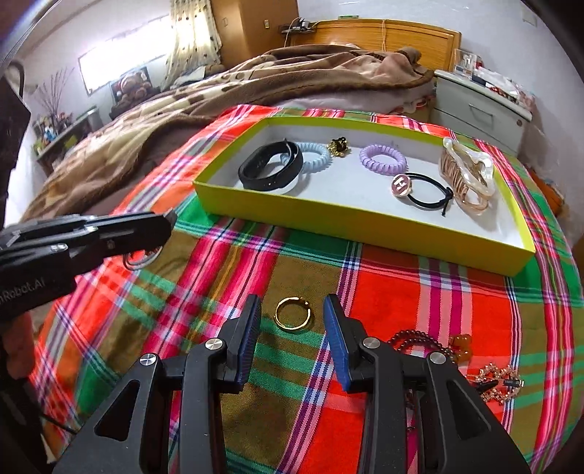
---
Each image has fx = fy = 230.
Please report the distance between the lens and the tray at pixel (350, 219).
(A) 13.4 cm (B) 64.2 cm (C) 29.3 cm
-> A
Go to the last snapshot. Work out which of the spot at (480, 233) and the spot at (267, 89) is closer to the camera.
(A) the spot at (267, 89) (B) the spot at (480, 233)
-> B
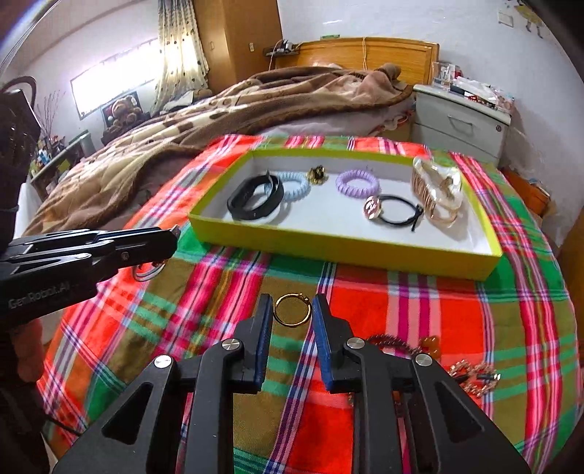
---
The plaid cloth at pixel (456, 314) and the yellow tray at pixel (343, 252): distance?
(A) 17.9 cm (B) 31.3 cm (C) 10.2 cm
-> C
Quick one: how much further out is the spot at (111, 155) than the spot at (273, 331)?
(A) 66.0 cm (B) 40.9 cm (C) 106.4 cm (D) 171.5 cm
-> A
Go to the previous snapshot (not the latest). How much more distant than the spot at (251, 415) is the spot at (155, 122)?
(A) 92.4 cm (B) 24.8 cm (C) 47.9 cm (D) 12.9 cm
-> C
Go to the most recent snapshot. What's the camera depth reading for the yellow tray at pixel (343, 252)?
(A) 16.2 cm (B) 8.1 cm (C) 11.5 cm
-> A
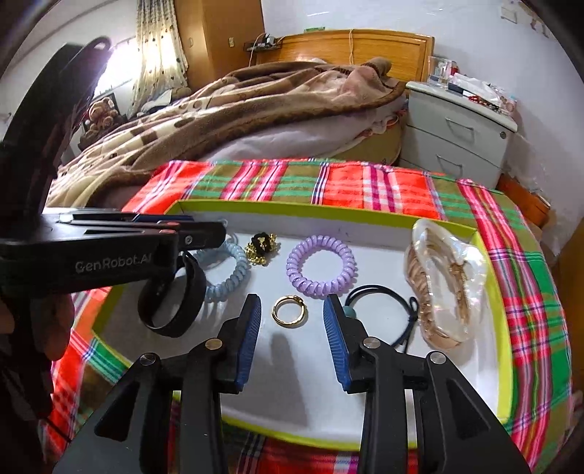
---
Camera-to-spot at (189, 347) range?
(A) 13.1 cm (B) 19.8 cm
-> A
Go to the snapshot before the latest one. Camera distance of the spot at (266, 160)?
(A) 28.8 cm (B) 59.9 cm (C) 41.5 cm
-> A
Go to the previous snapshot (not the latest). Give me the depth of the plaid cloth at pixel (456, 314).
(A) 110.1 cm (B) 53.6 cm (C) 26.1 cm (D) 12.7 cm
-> D
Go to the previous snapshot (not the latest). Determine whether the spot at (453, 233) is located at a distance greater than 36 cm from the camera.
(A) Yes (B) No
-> B
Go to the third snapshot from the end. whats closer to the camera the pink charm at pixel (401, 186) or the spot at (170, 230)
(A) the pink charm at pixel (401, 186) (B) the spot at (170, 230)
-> B
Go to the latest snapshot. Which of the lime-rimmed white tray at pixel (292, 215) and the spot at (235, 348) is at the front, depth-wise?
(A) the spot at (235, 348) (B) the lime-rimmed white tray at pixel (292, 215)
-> A
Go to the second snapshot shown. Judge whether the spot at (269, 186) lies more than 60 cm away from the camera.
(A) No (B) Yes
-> A
